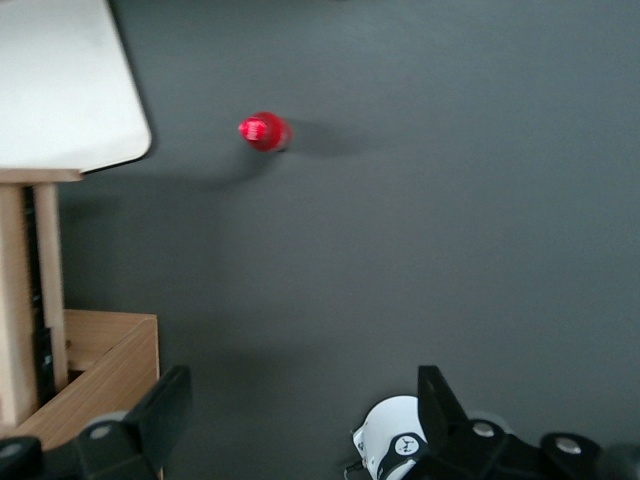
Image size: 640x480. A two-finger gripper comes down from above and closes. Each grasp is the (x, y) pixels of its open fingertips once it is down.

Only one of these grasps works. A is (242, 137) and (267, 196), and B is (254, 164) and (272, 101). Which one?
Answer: B

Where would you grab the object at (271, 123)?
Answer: [[251, 104], [272, 156]]

